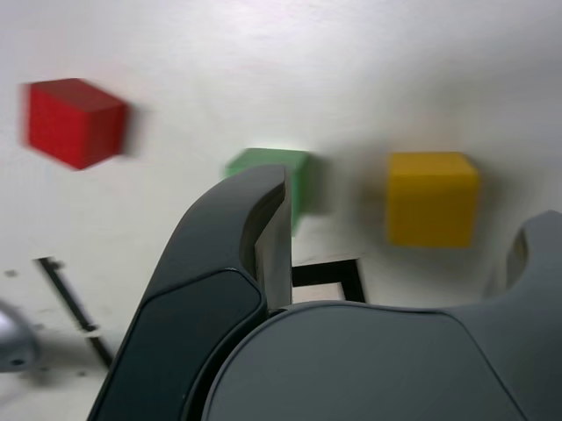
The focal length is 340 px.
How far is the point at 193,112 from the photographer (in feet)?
0.68

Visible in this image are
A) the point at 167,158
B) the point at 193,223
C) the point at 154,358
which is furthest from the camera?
the point at 167,158

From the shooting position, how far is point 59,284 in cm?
31.1

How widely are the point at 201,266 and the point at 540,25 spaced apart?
18.1 cm

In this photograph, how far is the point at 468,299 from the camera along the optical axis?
227 mm

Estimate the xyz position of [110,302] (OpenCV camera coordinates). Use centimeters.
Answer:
(-15.1, 8.2, 30.6)

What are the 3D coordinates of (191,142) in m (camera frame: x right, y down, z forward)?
(-0.054, -0.043, 0.216)

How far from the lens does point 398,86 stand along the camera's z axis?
0.577 feet

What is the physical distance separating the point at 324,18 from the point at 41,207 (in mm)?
253

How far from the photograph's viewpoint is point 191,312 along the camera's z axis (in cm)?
6.9

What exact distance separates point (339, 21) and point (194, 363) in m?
0.17

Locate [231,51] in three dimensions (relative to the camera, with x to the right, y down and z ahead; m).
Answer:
(-0.026, -0.087, 0.186)

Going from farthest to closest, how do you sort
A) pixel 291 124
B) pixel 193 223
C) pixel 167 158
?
1. pixel 167 158
2. pixel 291 124
3. pixel 193 223

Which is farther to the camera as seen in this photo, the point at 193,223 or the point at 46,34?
the point at 46,34

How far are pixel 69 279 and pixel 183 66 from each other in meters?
0.22

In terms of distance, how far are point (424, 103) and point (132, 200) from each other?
0.659ft

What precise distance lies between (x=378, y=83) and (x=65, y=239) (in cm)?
26.8

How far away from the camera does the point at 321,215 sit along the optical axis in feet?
0.72

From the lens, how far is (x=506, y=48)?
6.25 inches

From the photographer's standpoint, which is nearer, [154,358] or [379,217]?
[154,358]

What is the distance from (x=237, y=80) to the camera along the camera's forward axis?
192mm

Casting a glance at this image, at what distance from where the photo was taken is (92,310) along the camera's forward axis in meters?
0.32

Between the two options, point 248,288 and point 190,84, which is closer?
point 248,288
